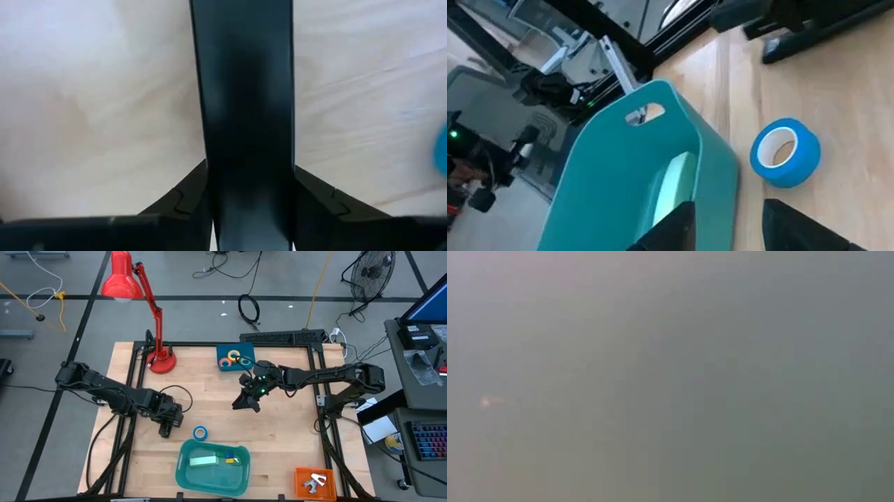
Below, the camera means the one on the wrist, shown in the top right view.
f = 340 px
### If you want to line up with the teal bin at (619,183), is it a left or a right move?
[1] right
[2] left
2

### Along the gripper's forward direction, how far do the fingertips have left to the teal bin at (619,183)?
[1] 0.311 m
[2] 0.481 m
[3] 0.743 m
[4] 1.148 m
1

